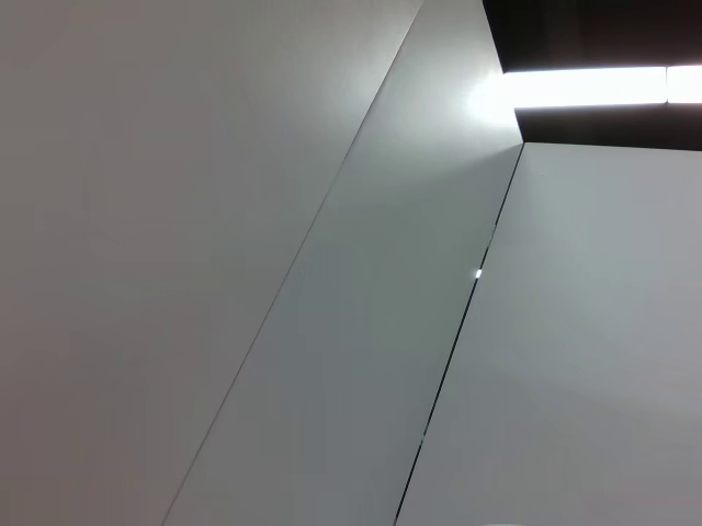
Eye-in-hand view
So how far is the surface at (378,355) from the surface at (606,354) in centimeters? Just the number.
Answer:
31.9
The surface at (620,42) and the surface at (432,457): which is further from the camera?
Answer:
surface at (620,42)
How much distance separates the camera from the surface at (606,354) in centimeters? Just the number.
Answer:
88.8
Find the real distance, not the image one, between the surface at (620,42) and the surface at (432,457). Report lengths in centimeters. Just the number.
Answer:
273.5
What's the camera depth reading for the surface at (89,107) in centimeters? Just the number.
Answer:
44.0
